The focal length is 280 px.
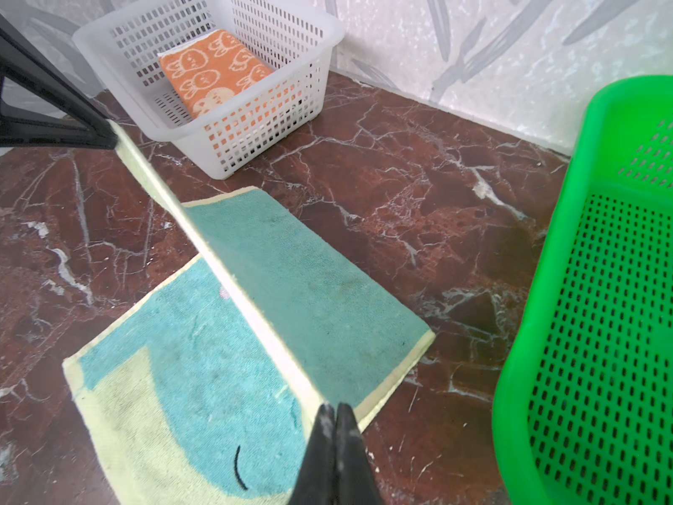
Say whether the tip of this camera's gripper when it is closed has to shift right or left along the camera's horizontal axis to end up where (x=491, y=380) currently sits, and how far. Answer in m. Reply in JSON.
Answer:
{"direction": "right", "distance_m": 0.136}

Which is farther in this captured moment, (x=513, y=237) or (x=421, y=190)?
(x=421, y=190)

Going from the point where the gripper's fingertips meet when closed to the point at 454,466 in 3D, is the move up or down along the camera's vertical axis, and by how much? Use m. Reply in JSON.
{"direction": "down", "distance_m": 0.104}

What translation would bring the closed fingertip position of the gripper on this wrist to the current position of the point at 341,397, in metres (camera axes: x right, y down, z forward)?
(0.006, 0.037, 0.091)

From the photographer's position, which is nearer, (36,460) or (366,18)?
(36,460)

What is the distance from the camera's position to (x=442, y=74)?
0.423 m

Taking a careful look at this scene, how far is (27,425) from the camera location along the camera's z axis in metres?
0.263

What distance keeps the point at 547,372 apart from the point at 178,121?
22.18 inches

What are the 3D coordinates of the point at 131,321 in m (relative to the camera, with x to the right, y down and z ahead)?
(-0.220, 0.069, 0.301)

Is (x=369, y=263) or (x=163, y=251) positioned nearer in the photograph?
(x=369, y=263)

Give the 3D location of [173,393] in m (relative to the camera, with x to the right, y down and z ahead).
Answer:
(-0.153, 0.124, 0.263)

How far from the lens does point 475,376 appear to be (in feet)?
0.818

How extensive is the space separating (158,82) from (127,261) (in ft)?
1.110

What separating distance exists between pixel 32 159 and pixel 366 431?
24.97 inches

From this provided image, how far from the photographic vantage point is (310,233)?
33.1 centimetres

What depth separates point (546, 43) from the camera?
330mm

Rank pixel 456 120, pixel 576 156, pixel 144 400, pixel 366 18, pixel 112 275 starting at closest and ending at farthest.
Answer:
1. pixel 576 156
2. pixel 144 400
3. pixel 112 275
4. pixel 456 120
5. pixel 366 18

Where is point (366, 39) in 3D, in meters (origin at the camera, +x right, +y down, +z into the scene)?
(0.048, -0.319, 0.459)

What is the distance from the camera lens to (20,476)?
0.795ft

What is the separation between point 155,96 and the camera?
497mm

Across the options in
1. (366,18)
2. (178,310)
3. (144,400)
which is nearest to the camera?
(144,400)

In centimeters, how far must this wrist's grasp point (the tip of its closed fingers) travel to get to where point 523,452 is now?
11.7

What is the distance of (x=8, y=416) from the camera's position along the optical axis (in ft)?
0.879

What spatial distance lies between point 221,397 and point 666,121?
475 millimetres

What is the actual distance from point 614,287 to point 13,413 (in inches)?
22.89

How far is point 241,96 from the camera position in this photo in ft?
0.980

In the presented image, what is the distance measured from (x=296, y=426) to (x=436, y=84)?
1.519 feet
